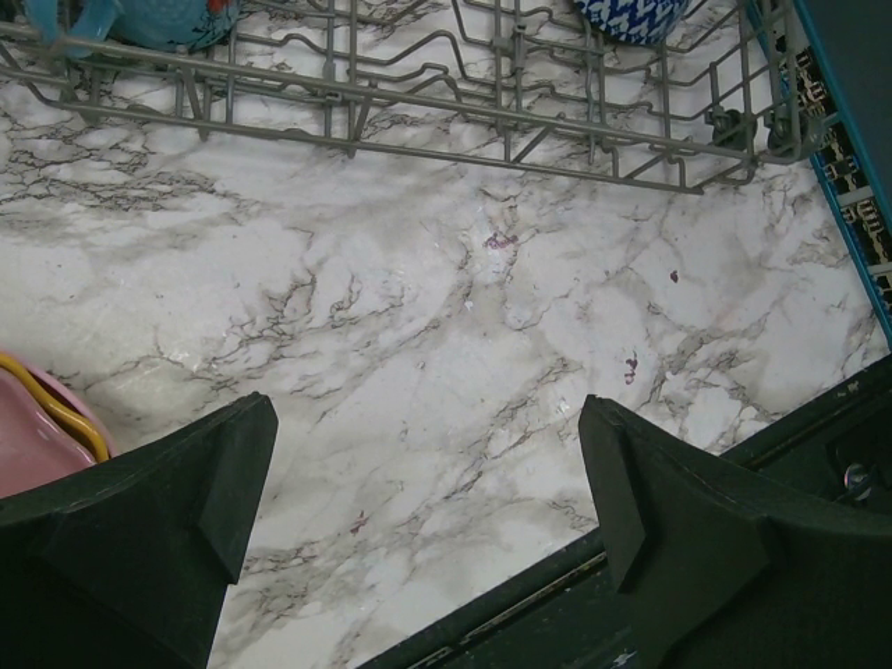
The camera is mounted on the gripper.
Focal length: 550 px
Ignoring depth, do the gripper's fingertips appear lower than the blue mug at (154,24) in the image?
Yes.

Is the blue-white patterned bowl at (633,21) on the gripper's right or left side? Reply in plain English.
Right, no doubt.

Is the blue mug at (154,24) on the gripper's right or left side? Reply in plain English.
Left, no doubt.

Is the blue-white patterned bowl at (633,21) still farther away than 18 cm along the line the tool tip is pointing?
yes

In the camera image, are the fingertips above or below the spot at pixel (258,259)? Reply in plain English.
The fingertips appear below the spot at pixel (258,259) in the camera image.

